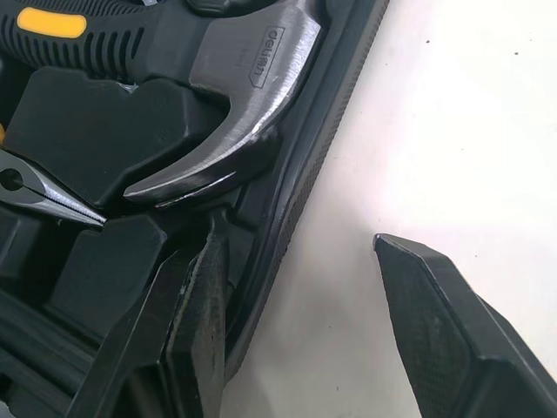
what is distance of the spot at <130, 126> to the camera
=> 10.1 cm.
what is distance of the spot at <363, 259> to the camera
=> 10.1 cm.
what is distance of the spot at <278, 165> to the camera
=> 9.3 cm.
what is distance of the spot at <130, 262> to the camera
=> 9.4 cm.
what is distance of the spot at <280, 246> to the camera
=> 9.8 cm.
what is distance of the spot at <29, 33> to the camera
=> 12.1 cm.
